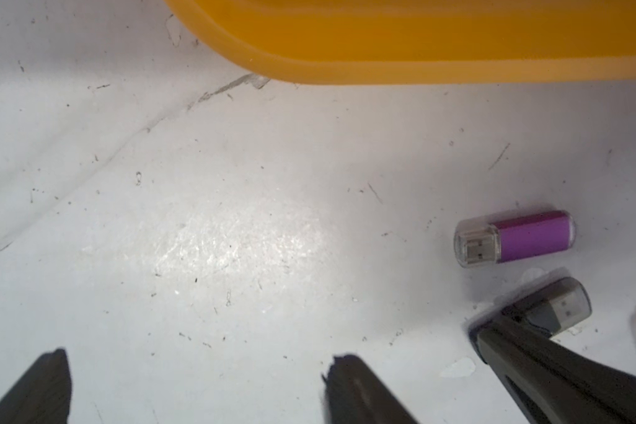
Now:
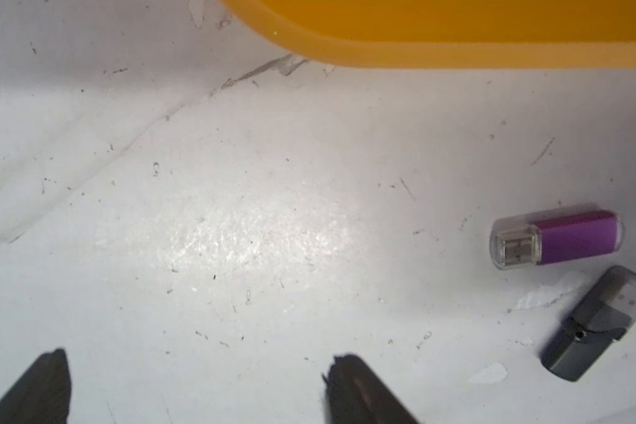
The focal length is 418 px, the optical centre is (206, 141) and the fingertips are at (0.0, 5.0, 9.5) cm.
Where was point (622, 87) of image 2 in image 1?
[569, 96]
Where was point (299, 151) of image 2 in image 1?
[272, 159]
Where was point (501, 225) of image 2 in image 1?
[463, 226]
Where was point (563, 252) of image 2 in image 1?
[521, 250]
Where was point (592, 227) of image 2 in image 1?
[546, 227]
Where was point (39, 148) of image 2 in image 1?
[28, 160]
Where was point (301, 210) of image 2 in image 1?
[276, 215]
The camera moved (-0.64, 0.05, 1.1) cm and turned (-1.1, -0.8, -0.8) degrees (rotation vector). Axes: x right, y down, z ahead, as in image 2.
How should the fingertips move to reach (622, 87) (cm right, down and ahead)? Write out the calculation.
In image 1: (569, 96)
Lens distortion: small
Corrected for the turn = (569, 96) rotated by (1.1, 0.8, 0.8) degrees = (581, 92)
Disparity in x = 581 − 622 = -41 px
Pixels from centre = 581 − 206 = 375 px
Depth = (focal length × move right − pixels from centre × move ahead) / disparity = (418 × (-0.64) − 375 × 1.1) / (-41) = (-267.52 − 412.5) / (-41) = -680.02 / (-41) = 16.6 cm
Right of the camera ≈ 16.6 cm
Down from the camera ≈ -2.0 cm
From the fingertips = (right, down, depth) − fingertips = (16.6, -2.0, 16.6) − (0.0, 5.0, 9.5) = (16.6, -7.0, 7.1) cm
Between the fingers? no
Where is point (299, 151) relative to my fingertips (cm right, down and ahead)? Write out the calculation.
In image 1: (272, 159)
Lens distortion: small
Corrected for the turn = (272, 159) rotated by (1.1, 0.8, 0.8) degrees = (278, 152)
Disparity in x = 278 − 299 = -21 px
Pixels from centre = 278 − 206 = 72 px
Depth = (focal length × move right − pixels from centre × move ahead) / disparity = (418 × (-0.64) − 72 × 1.1) / (-21) = (-267.52 − 79.2) / (-21) = -346.72 / (-21) = 16.5 cm
Right of the camera = (x − centre x) × depth / focal length = (299 − 206) × 16.5 / 418 = 3.7 cm
Down from the camera = (y − centre y) × depth / focal length = (151 − 141) × 16.5 / 418 = 0.4 cm
From the fingertips = (right, down, depth) − fingertips = (3.7, 0.4, 16.5) − (0.0, 5.0, 9.5) = (3.7, -4.6, 7.0) cm
Between the fingers? no
